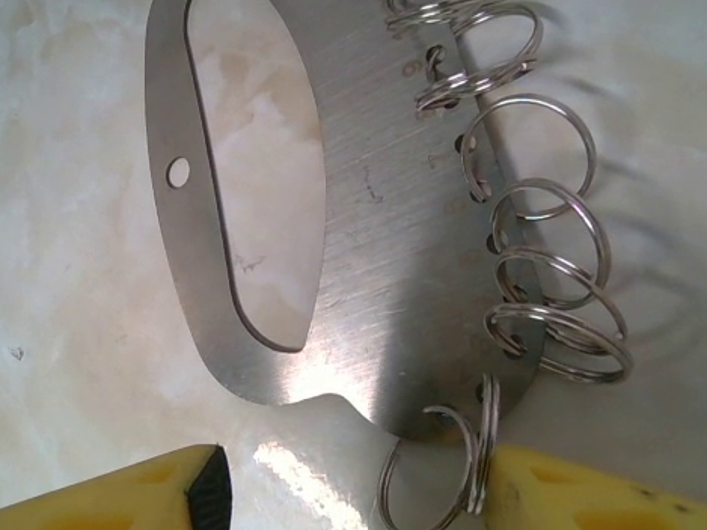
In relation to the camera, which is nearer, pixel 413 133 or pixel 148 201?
pixel 413 133

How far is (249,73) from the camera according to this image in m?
0.143

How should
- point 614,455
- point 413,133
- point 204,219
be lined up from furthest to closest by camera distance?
point 204,219 → point 413,133 → point 614,455

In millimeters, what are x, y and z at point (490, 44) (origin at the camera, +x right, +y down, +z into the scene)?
(27, -43, 115)

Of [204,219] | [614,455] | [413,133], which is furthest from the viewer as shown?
[204,219]

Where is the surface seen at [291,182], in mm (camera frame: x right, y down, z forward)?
(-14, -18, 133)

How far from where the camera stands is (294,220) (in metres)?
0.131

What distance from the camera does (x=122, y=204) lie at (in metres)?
0.157

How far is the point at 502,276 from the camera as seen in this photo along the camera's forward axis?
10.6 centimetres

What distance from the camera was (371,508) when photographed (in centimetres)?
11.4

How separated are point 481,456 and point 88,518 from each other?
6.2 cm

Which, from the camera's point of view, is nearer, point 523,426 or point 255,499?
point 523,426

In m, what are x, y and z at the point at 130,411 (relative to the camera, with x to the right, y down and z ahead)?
(-0.055, 0.036, 0.145)

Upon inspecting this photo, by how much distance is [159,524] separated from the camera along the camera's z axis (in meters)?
0.068

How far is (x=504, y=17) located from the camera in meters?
0.115

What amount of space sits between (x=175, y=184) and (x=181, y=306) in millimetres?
32

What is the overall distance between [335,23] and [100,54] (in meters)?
0.080

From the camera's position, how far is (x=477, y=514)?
0.104 metres

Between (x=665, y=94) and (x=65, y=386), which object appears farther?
(x=65, y=386)

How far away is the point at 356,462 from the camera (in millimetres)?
116

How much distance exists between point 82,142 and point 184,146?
4.0cm

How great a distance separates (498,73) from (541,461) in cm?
7.1

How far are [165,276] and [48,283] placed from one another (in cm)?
4.4
